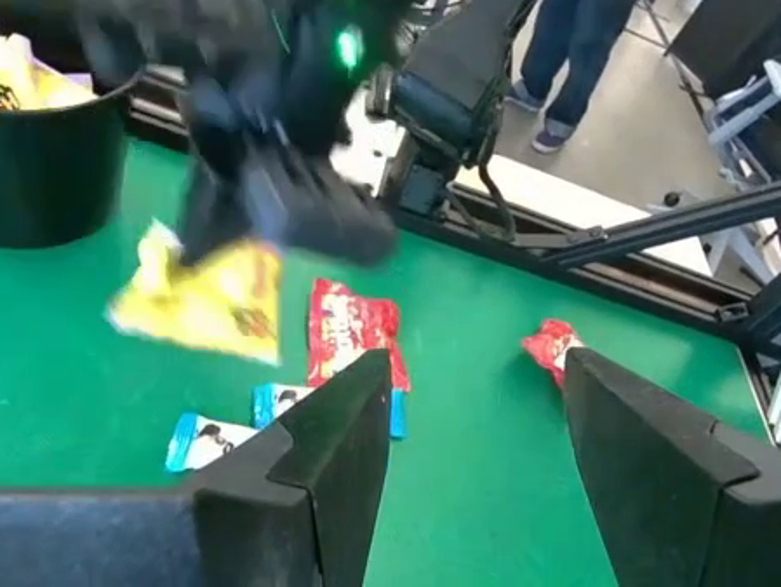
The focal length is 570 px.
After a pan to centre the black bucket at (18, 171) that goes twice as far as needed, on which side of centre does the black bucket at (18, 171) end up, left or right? right
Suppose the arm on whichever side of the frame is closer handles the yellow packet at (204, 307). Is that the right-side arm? no
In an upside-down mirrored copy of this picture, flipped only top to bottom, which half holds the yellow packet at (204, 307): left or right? left
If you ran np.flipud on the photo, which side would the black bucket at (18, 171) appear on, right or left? left
